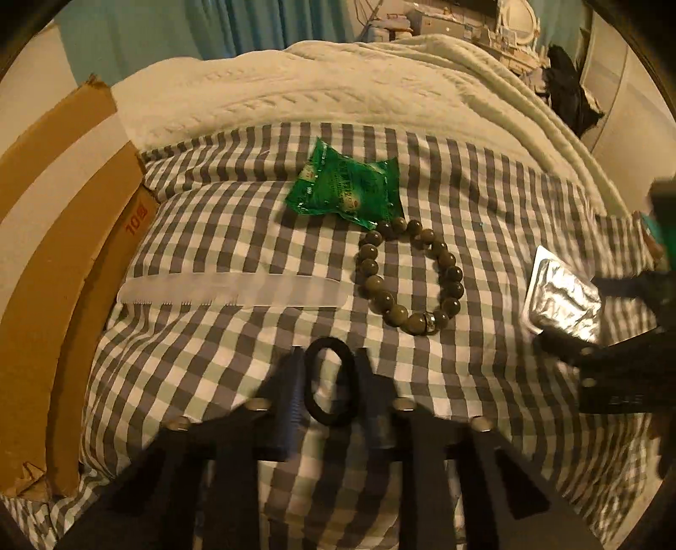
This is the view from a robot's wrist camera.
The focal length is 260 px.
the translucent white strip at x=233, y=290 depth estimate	15.2 centimeters.
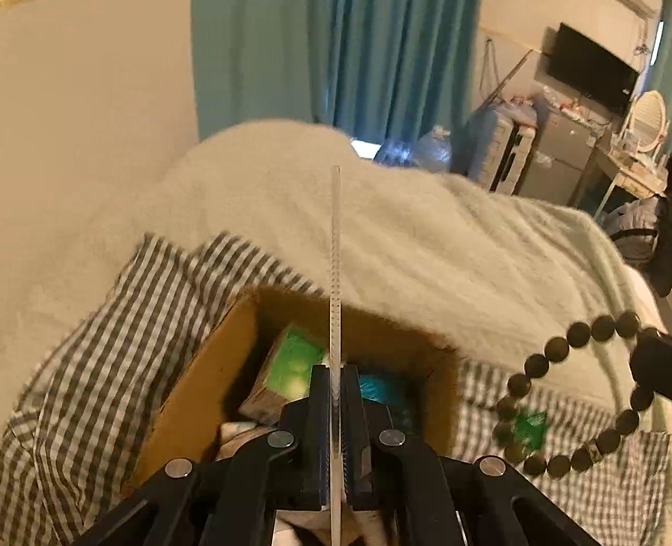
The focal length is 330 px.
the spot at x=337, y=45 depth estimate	182.6 centimeters.
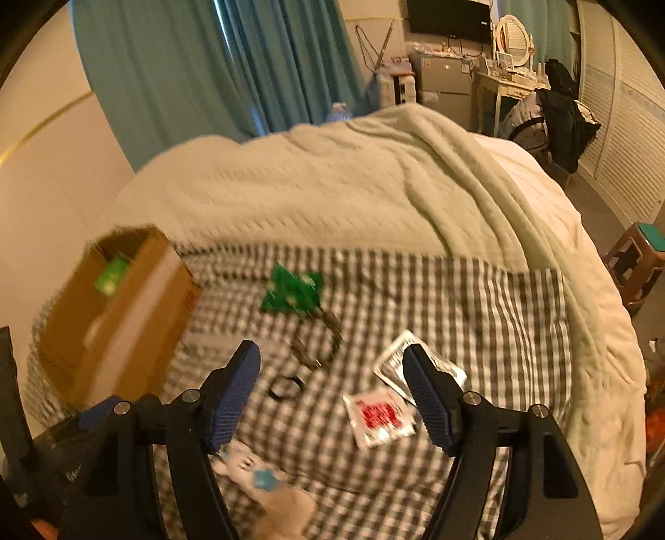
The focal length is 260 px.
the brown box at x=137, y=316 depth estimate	25.1 centimeters.
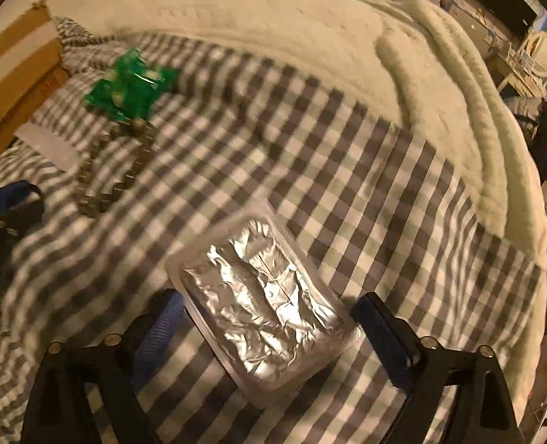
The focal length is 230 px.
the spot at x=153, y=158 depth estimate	14.0 centimeters.
